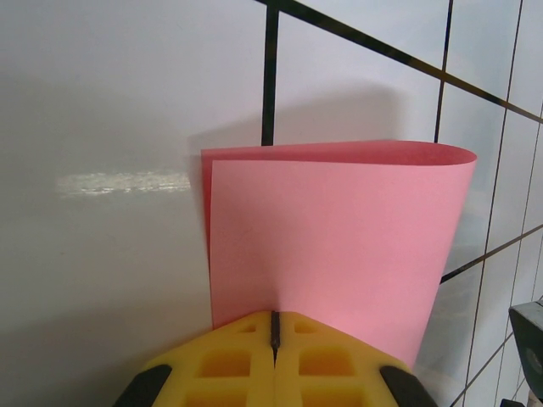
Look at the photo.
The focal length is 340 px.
<question>From where this photo was taken, how far away is the sheet at (340, 245)? Round it. Answer in a sentence.</question>
<answer>The range from the camera to the sheet at (340, 245) is 0.09 m.</answer>
<question>Camera-to-surface at (287, 177) range? Round it. Answer in a sentence.</question>
<answer>The range from the camera to the surface at (287, 177) is 0.08 m.</answer>
<question>is the surface at (21, 137) more distant from the lens than the surface at (270, 132)
Reply YES or NO.</question>
<answer>NO</answer>
<question>Please report the distance between the lens and the surface at (324, 209). Round it. Answer in a sentence.</question>
<answer>Along the camera's viewing axis, the surface at (324, 209) is 0.08 m out.</answer>
